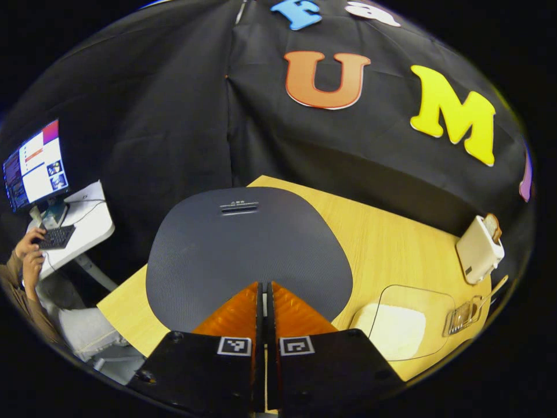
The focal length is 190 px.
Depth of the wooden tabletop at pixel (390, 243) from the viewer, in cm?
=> The depth is 45 centimetres.
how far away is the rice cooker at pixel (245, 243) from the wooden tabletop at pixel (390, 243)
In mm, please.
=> 443 millimetres or so.
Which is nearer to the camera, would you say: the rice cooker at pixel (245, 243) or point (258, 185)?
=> The rice cooker at pixel (245, 243) is closer.
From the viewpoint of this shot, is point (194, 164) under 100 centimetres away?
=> yes
